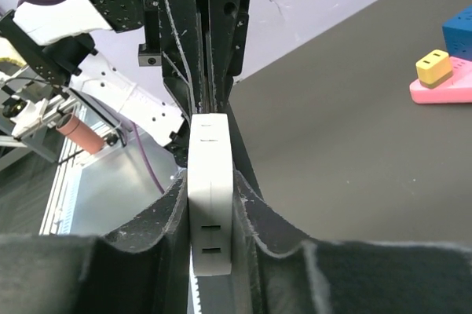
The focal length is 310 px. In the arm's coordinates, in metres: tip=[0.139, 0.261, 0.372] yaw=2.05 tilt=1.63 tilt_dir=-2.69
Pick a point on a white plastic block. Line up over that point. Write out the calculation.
White plastic block: at (209, 218)
Spot straight below the gripper: (212, 176)
Gap right in the image ≈ 0.006 m
Gap up in the image ≈ -0.030 m
Image right, in the arm's axes = (cos(yaw), sin(yaw)) = (cos(2.05), sin(2.05)) = (-0.461, 0.887)
Image up, in the arm's axes = (-sin(yaw), cos(yaw)) = (-0.887, -0.461)
Move = gap right · image right + gap up · image up = 0.006 · (-0.461, 0.887) + (-0.030) · (-0.887, -0.461) = (0.024, 0.019) m
New position = tip + move = (0.139, 0.261) + (0.024, 0.019) = (0.163, 0.280) m
Length of the move = √(0.024² + 0.019²) = 0.031 m
Already lined up (within 0.02 m)? 0.031 ≥ 0.02, so no
